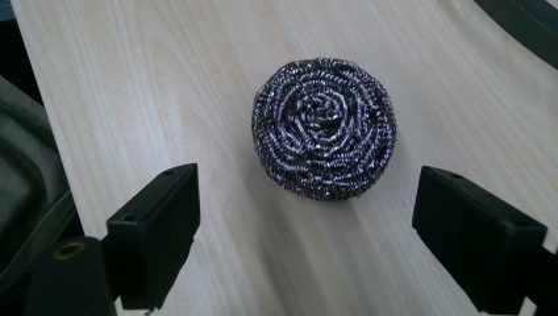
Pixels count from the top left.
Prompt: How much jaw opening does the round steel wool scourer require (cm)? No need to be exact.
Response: Around 5 centimeters.

